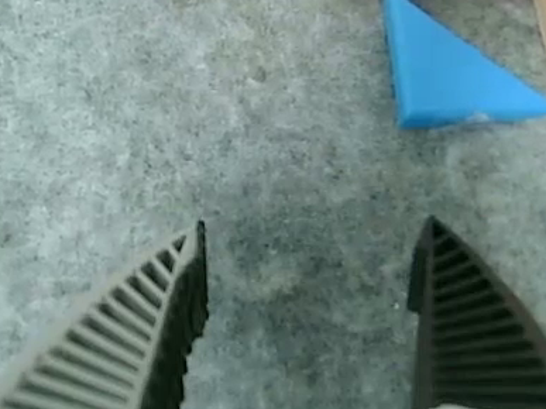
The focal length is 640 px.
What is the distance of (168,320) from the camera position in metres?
0.103

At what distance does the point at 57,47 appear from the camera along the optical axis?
0.159 meters

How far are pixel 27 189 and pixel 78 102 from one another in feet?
0.080

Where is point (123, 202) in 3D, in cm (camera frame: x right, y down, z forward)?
(-3.6, -0.1, 15.2)

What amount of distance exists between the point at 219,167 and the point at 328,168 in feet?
0.086

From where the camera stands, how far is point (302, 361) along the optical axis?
14.5 centimetres

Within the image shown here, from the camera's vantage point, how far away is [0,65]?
15.8cm

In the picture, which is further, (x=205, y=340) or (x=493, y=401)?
(x=205, y=340)

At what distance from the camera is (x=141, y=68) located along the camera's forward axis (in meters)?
0.157

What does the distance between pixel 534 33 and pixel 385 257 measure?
67 millimetres

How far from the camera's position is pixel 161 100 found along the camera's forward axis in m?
0.156

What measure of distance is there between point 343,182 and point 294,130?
17 millimetres

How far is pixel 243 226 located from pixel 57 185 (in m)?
0.046

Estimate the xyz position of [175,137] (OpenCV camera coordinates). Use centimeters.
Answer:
(-2.4, -1.6, 15.4)

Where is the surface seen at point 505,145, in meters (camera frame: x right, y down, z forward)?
(0.055, -0.014, 0.151)

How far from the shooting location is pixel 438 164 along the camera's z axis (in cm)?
15.1

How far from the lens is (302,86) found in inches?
6.11

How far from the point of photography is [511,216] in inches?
5.86

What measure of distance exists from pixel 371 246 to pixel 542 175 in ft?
0.144

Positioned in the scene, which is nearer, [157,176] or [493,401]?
[493,401]
